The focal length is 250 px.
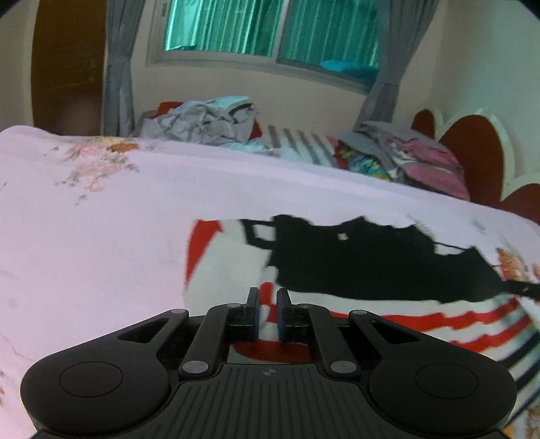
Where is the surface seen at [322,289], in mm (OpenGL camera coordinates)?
(45, -48, -218)

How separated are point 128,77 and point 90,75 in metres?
0.361

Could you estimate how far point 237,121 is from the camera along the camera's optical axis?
121.0cm

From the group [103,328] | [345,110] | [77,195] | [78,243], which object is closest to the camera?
[103,328]

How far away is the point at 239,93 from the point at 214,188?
148.0cm

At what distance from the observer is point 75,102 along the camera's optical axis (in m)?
1.273

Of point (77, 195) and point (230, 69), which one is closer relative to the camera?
point (77, 195)

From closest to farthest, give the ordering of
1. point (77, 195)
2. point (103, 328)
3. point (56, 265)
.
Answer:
point (103, 328)
point (56, 265)
point (77, 195)

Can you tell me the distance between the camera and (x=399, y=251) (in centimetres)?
29.2

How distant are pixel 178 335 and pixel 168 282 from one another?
0.448 feet

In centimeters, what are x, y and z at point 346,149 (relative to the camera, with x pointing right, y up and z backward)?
(41.7, 47.6, -130.8)

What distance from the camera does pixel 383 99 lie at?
1520mm

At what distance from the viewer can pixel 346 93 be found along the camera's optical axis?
155.7cm

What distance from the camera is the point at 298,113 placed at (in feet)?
5.305

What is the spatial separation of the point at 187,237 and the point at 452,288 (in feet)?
1.048

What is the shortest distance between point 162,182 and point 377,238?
0.958ft

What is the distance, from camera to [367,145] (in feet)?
3.747

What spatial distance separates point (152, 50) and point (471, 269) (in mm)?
1957

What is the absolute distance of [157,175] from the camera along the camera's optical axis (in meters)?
0.325

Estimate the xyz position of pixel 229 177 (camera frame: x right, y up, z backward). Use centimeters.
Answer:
(-6.0, 8.2, -35.4)

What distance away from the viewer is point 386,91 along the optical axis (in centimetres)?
148.2

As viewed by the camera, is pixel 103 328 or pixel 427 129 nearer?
pixel 103 328
